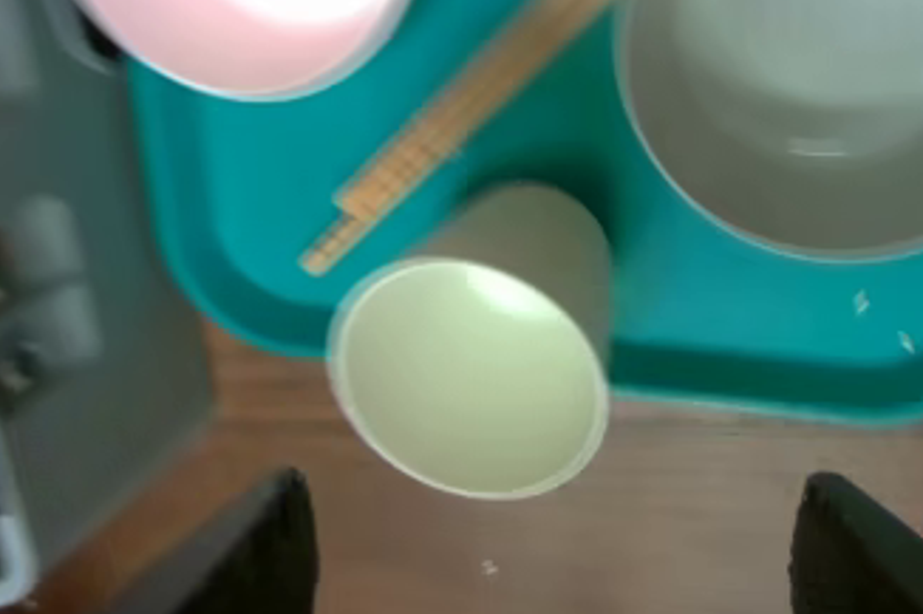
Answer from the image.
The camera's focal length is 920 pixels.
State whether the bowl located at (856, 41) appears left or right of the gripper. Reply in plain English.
My answer: right.
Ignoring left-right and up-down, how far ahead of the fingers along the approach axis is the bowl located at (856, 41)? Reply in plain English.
200 mm.
